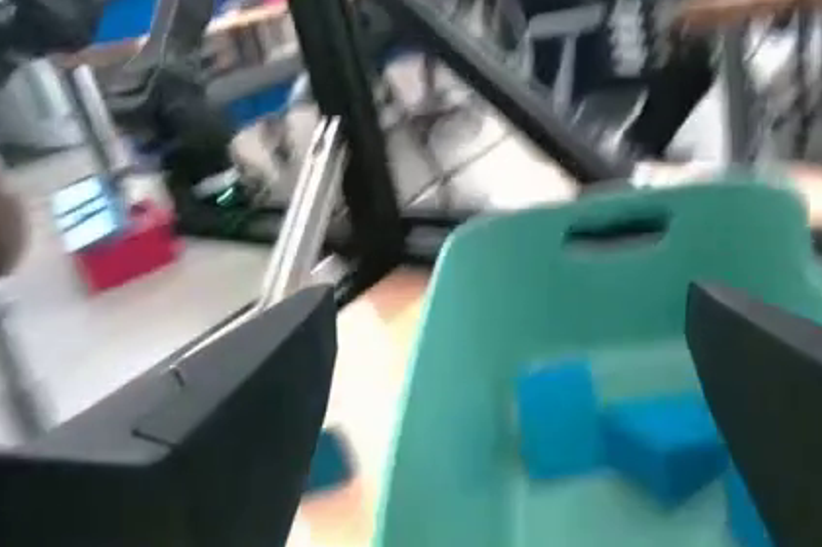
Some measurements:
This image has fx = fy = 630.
To be level with the dark blue block at 330,475, the gripper must still advance 0.105 m.
Lining the jaws up with the dark blue block at 330,475 requires a translation of 0.065 m to the left and 0.142 m down.
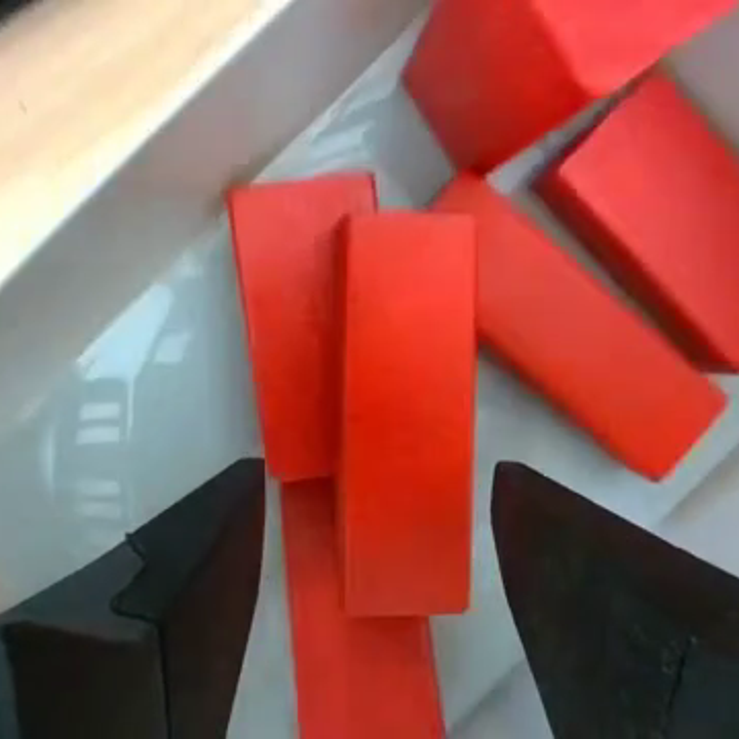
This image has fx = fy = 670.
To be level with the red bar block at 686,226, the gripper must still advance 0.051 m.
Lining the jaws up with the red bar block at 686,226 requires a translation of 0.070 m to the right and 0.037 m up.
